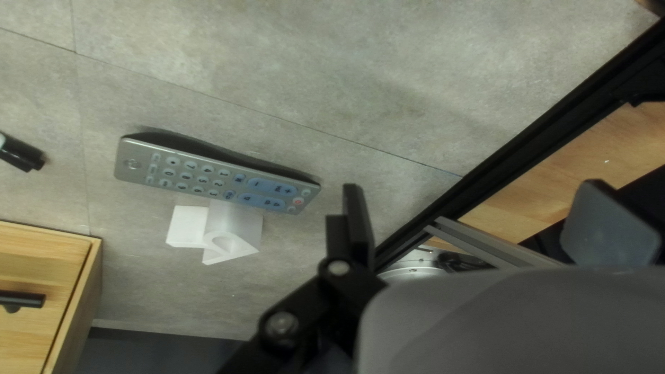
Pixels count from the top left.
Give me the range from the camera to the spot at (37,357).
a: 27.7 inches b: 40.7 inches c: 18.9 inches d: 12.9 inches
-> d: 12.9 inches
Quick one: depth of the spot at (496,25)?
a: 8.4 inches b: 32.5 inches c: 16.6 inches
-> a: 8.4 inches
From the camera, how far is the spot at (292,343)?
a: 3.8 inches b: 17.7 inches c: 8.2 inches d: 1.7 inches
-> a: 3.8 inches
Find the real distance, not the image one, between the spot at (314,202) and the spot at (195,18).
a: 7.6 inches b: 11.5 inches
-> a: 7.6 inches
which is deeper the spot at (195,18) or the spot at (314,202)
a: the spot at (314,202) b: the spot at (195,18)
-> a: the spot at (314,202)
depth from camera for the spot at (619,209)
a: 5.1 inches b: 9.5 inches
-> a: 5.1 inches
